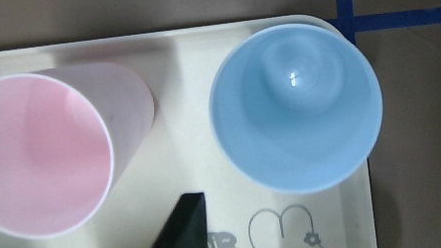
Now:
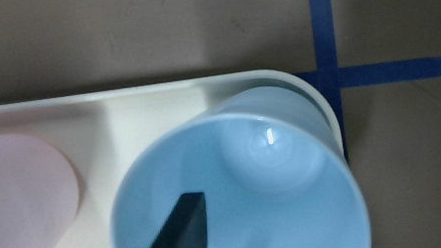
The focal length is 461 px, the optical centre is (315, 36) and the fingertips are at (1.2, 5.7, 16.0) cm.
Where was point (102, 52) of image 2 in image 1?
[174, 0]
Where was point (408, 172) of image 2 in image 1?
[406, 97]
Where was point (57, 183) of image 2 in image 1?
[137, 100]
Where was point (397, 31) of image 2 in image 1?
out of view
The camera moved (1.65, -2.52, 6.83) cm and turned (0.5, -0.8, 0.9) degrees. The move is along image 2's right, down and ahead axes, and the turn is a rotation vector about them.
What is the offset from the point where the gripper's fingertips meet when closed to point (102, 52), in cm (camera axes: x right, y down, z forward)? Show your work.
In image 1: (174, 0)
Lens distortion: small
Without the rotation = (174, 0) rotated by (-0.5, 0.8, -0.9) degrees = (181, 6)
Parallax in x = 181 - 102 = 79 px
Pixels from centre = 181 - 315 = -134 px
Depth = (focal length * move right - pixels from centre * move ahead) / parallax = (461 * 1.65 - (-134) * 6.83) / 79 = (760.65 - (-915.22)) / 79 = 1675.87 / 79 = 21.2 cm
Right of the camera = (x - centre x) * depth / focal length = (102 - 315) * 21.2 / 461 = -9.8 cm
Down from the camera = (y - centre y) * depth / focal length = (52 - 36) * 21.2 / 461 = 0.7 cm
Offset = (right, down, depth) - fingertips = (-9.8, 0.7, 21.2) - (1.2, 5.7, 16.0) = (-11.0, -5.0, 5.2) cm
If I closed now, would that point be between the fingertips? no
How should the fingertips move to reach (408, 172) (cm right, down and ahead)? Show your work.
In image 1: (406, 97)
Lens distortion: small
Without the rotation = (406, 97) rotated by (-0.5, 0.8, -0.9) degrees = (414, 100)
Parallax in y = 100 - 172 = -72 px
Pixels from centre = 100 - 36 = 64 px
Depth = (focal length * move down - pixels from centre * move ahead) / parallax = (461 * (-2.52) - 64 * 6.83) / (-72) = (-1161.72 - 437.12) / (-72) = -1598.84 / (-72) = 22.2 cm
Right of the camera = (x - centre x) * depth / focal length = (408 - 315) * 22.2 / 461 = 4.5 cm
Down from the camera = (y - centre y) * depth / focal length = (172 - 36) * 22.2 / 461 = 6.5 cm
Offset = (right, down, depth) - fingertips = (4.5, 6.5, 22.2) - (1.2, 5.7, 16.0) = (3.3, 0.8, 6.2) cm
If I closed now, would that point be between the fingertips? no
